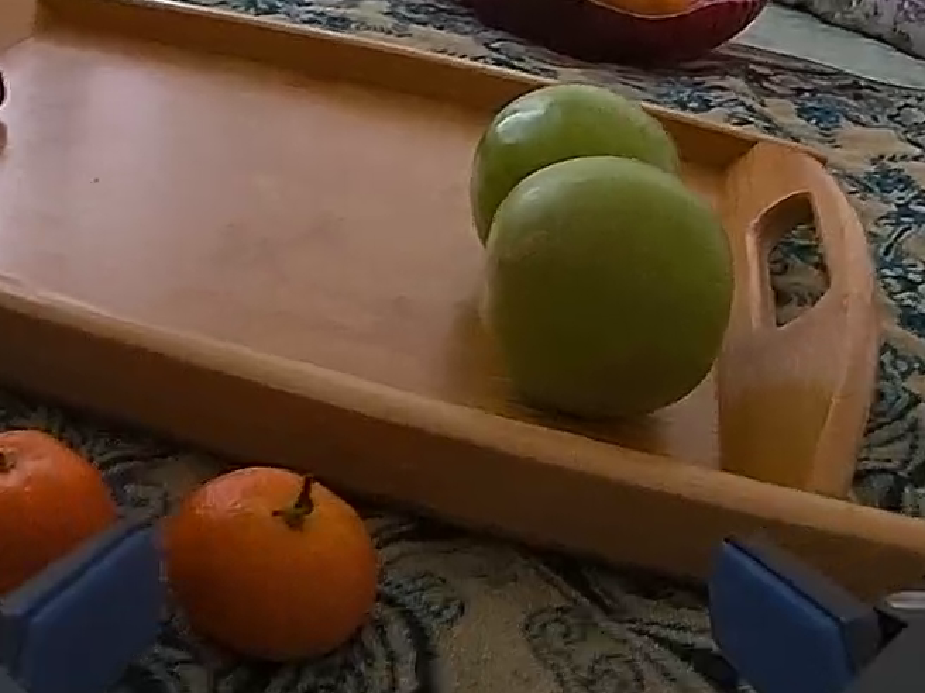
[request] Which of the image's two halves, right or left, should you print if you want the large orange fruit at x=275, y=573 out of the print?
[reply] right
[request] Going by the picture, should the shallow wooden tray at x=205, y=231 be shifted right or left to make it more off-centre?
[reply] left
